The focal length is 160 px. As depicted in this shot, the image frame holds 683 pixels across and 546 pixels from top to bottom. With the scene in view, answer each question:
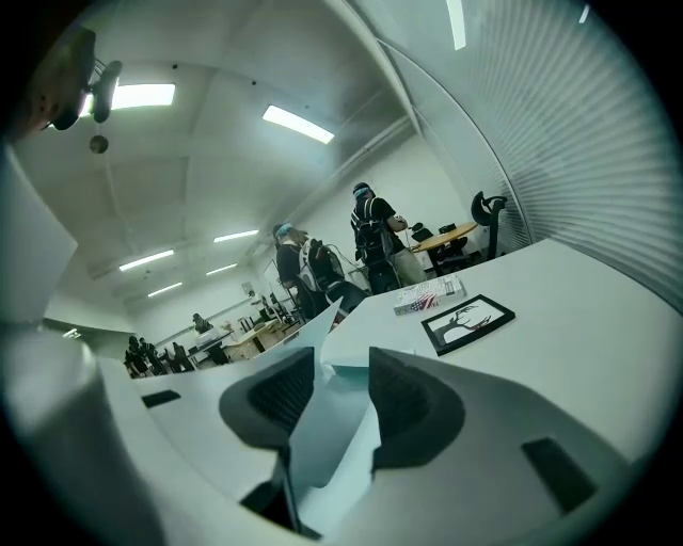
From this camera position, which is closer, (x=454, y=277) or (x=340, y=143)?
(x=454, y=277)

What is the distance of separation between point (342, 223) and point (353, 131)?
6.766ft

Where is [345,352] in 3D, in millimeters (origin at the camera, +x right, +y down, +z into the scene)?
(15, 274, 505)

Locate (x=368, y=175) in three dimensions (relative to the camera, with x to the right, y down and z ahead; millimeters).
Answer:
(597, -2029, 3120)

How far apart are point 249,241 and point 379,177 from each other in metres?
4.904

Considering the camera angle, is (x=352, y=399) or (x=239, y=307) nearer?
(x=352, y=399)

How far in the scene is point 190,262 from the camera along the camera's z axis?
4.377m

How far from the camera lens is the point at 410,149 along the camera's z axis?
246.6 centimetres

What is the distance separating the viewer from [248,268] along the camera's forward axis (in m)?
6.314

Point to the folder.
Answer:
(332, 428)

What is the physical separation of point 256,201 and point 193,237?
206.2 centimetres

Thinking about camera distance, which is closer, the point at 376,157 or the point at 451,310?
the point at 451,310

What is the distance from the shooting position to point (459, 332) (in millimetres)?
311

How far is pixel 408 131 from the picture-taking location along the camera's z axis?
7.716ft

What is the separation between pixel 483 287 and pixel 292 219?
4.639 m

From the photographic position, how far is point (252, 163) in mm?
2636

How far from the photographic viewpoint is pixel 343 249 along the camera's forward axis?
4065mm

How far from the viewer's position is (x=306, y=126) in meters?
1.705
